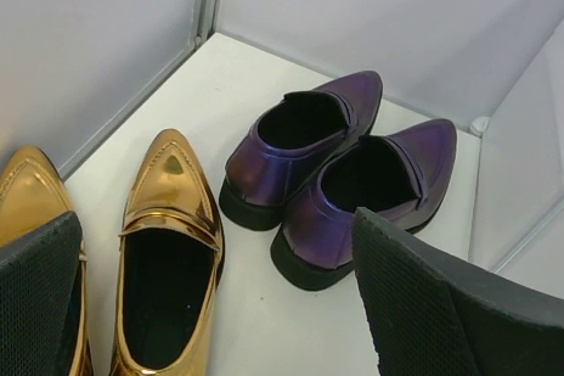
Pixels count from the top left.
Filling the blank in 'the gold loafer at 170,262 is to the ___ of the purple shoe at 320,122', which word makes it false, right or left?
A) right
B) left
A
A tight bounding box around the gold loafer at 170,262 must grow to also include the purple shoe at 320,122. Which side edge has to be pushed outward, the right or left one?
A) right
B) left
A
